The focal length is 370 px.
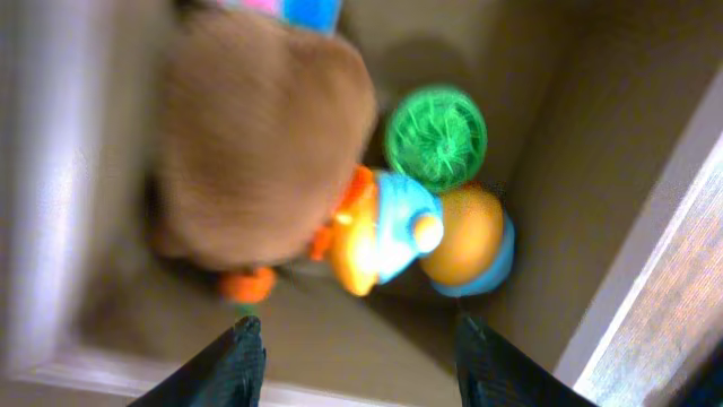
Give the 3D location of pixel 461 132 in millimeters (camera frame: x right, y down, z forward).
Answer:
(47, -34, 176)

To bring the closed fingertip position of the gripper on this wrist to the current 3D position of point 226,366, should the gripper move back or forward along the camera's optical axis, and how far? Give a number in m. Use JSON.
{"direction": "back", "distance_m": 0.025}

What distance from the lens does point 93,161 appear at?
115mm

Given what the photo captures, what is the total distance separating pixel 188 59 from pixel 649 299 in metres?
0.316

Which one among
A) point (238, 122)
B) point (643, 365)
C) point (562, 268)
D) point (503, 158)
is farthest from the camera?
point (643, 365)

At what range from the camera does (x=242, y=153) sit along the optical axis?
4.33 inches

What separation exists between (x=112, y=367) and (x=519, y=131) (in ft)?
0.712

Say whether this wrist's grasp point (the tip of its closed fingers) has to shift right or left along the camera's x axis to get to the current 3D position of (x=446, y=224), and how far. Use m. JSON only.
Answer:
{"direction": "right", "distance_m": 0.040}

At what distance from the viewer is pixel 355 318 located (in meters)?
0.193

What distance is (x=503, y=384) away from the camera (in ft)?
0.213

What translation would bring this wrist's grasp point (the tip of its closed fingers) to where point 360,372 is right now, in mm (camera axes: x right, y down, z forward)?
(0, 41, 66)

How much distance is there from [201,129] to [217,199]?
0.022 meters

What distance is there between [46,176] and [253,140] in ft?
0.211

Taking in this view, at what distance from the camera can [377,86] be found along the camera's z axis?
18.7 centimetres

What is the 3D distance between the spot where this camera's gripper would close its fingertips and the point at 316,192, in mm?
50

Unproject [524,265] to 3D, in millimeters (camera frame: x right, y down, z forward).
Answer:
(78, 29, 177)

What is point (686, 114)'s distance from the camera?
118 mm

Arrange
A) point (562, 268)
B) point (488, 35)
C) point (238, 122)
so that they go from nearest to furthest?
point (238, 122)
point (562, 268)
point (488, 35)

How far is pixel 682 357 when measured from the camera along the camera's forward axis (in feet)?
0.909

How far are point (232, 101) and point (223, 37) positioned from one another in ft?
0.068

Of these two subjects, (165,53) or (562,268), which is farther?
(562,268)

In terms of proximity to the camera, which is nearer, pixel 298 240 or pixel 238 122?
pixel 238 122

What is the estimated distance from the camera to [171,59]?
11.4cm

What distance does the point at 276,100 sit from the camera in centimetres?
10.7

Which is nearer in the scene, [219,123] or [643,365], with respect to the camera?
[219,123]

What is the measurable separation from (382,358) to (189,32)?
0.504 ft

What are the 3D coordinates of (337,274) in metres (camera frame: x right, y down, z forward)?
(-0.012, 0.032, 0.171)
